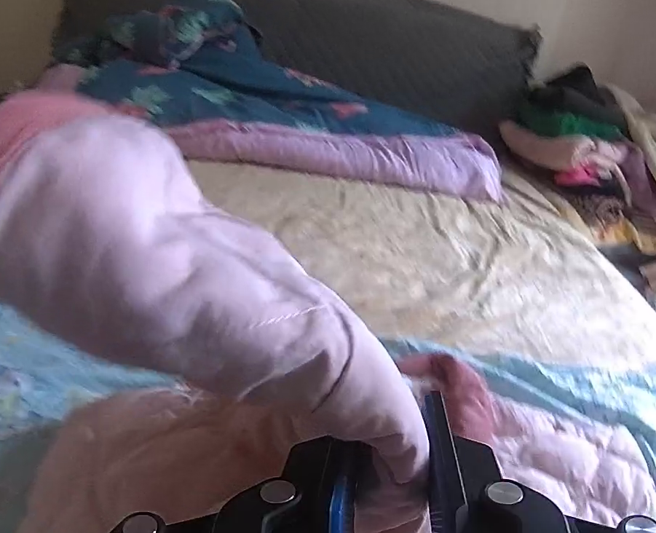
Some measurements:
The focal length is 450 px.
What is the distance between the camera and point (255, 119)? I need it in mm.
1103
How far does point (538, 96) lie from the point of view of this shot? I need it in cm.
165.2
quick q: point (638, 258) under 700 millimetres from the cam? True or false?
False
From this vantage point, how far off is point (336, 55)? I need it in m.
1.696
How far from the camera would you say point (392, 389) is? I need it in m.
0.087
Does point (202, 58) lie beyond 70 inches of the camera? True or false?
False
